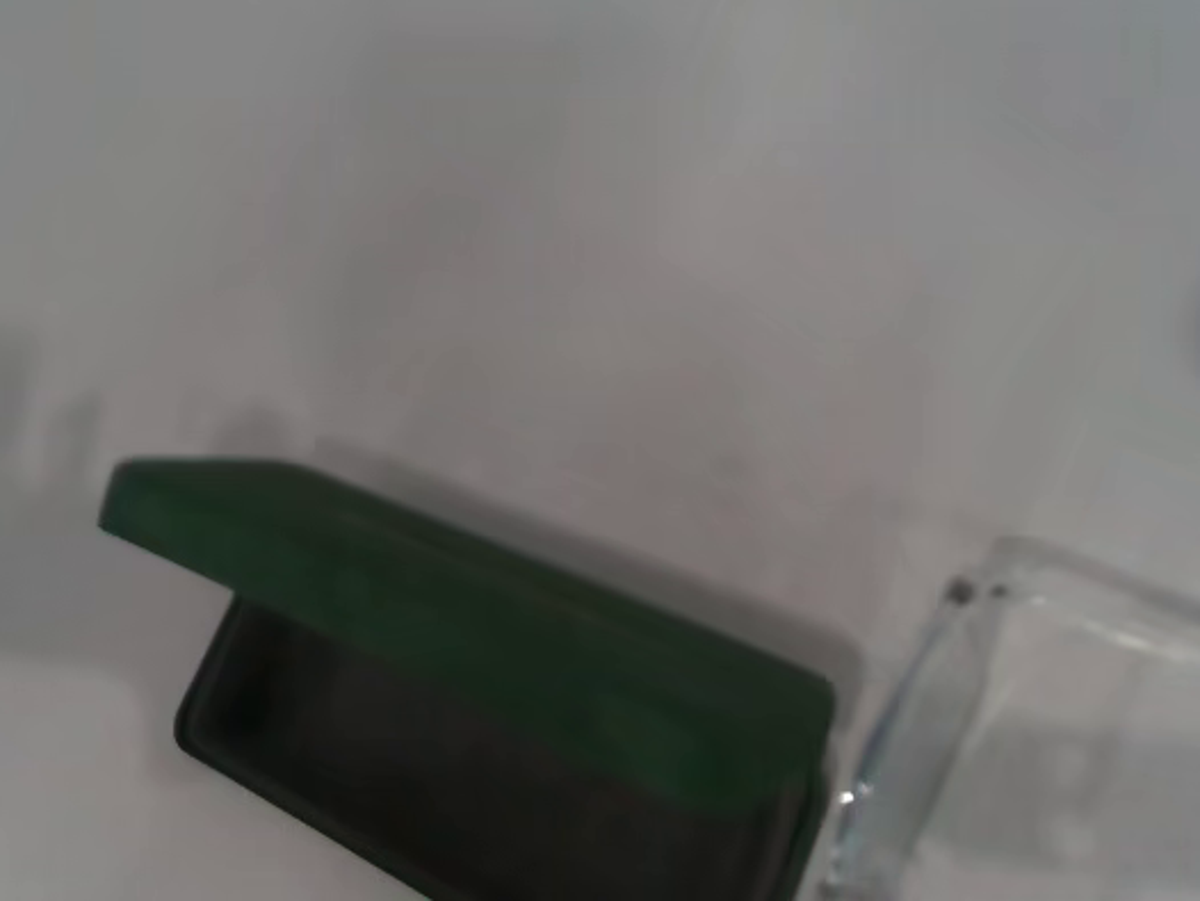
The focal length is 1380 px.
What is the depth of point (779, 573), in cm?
30.8
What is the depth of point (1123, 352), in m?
0.30
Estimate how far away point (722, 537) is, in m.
0.32
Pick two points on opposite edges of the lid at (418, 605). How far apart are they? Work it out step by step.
Physical size ≈ 15.7 cm
Endpoints: (110, 482), (819, 767)
Size in pixels = √((819 − 110)² + (767 − 482)²) = 764 px
